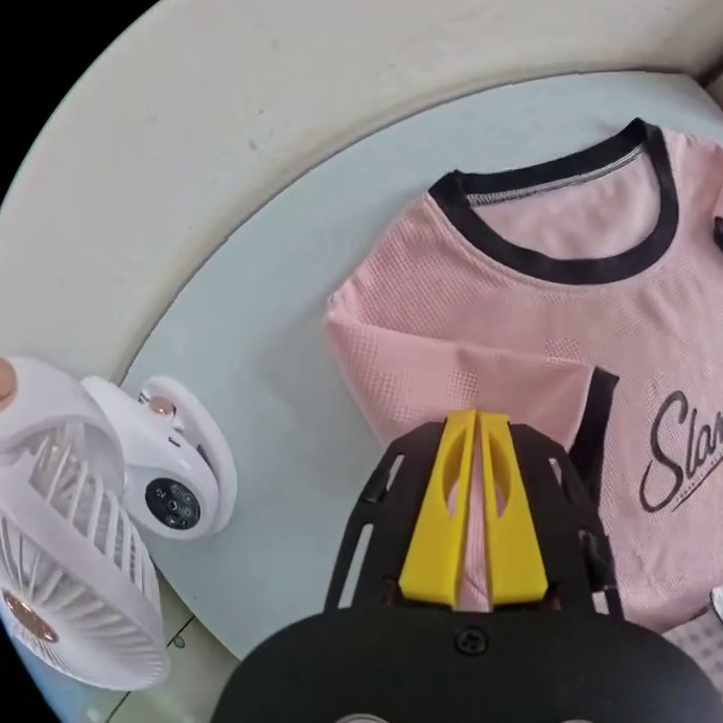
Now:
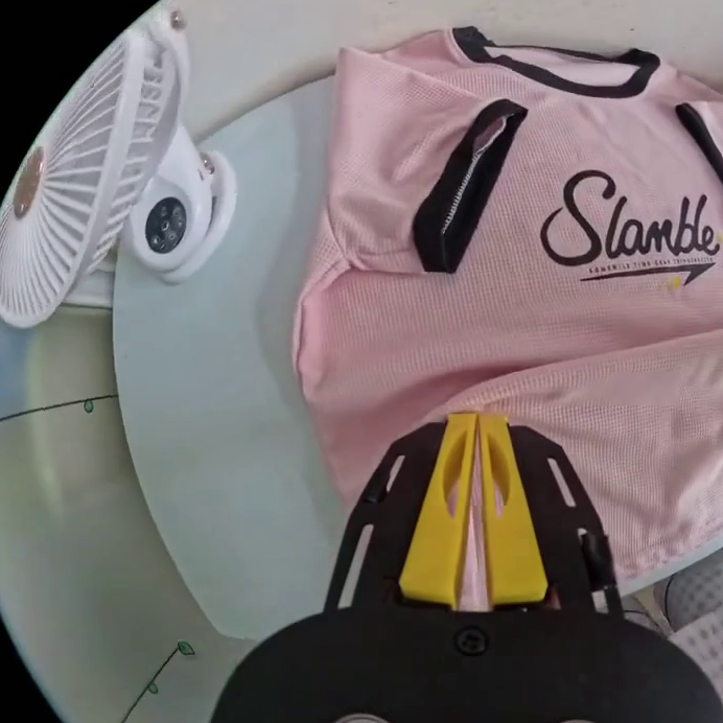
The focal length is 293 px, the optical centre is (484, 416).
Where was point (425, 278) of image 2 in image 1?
hidden
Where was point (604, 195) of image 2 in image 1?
[680, 421]
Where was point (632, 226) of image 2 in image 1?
[703, 433]
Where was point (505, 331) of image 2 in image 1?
[628, 574]
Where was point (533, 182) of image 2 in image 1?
[624, 453]
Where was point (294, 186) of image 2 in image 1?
hidden
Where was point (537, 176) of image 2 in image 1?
[625, 444]
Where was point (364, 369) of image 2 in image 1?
hidden
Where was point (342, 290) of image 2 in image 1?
hidden
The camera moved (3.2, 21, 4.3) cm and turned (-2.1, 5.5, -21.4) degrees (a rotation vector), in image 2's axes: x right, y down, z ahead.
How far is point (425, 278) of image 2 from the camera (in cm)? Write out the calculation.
Same point in image 1: hidden, so can't triangulate
Depth by eye ≈ 16.8 cm
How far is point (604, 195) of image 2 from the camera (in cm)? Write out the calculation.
Same point in image 1: (680, 421)
Lens distortion: too large to triangulate
Depth by eye ≈ 16.9 cm
